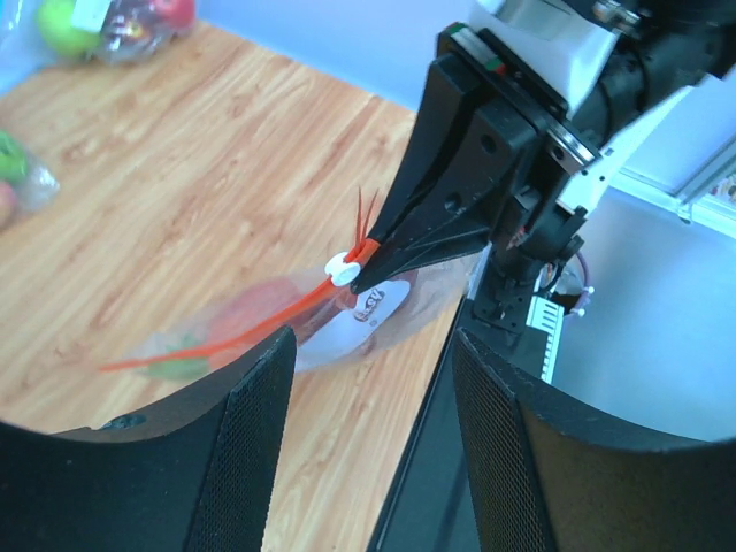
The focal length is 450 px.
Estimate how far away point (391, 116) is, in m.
0.748
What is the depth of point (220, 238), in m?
0.570
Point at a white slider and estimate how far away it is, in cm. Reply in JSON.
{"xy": [340, 270], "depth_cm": 21.8}
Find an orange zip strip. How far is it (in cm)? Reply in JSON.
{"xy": [363, 250], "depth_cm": 22.1}
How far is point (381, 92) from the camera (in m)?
0.839
